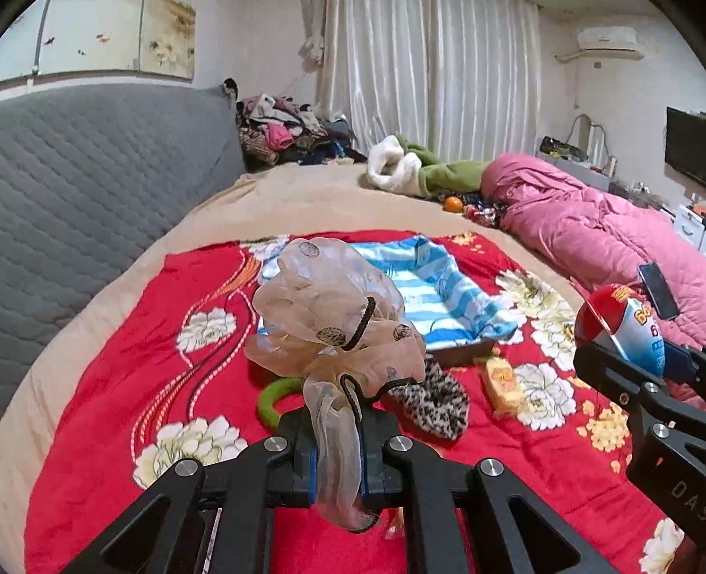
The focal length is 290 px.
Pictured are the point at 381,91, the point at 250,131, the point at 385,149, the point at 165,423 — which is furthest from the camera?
the point at 381,91

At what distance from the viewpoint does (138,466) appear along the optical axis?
0.645ft

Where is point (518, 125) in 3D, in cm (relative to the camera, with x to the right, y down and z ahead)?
(171.6, -170.6, 233.0)

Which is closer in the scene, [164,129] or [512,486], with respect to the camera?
[512,486]

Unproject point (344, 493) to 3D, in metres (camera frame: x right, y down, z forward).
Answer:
(-0.002, 0.063, 0.074)

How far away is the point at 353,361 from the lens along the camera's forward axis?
9.3cm

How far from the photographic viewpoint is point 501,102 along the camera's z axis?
221.4 cm

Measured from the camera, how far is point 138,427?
236mm

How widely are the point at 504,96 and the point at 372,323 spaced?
10.549 ft

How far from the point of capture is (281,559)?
0.495ft

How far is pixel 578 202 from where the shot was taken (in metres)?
0.671

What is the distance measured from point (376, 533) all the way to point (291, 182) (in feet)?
4.220

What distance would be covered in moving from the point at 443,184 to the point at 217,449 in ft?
3.392

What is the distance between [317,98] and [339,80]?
10.85 inches

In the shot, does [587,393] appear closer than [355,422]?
No

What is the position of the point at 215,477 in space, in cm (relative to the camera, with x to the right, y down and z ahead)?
(-3.7, 5.1, 6.0)

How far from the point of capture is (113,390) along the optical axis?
0.886 feet

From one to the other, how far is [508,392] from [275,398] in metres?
0.270

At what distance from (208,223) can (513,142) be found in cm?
297.8

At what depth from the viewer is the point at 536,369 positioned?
33.7 centimetres

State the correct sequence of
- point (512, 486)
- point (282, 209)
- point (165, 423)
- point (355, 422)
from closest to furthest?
point (512, 486) < point (355, 422) < point (165, 423) < point (282, 209)

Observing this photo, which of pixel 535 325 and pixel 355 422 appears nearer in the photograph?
pixel 355 422

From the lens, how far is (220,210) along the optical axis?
0.930m
